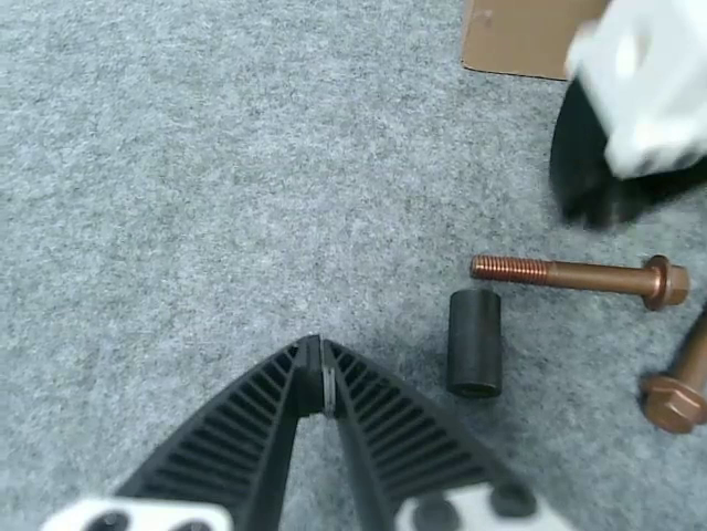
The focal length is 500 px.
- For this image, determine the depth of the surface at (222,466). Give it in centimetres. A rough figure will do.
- 9 centimetres
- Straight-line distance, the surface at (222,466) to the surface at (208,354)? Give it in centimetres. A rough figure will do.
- 6 centimetres
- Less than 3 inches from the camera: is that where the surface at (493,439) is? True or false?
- False
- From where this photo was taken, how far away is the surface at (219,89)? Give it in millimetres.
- 173 millimetres
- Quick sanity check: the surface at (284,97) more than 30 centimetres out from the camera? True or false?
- False
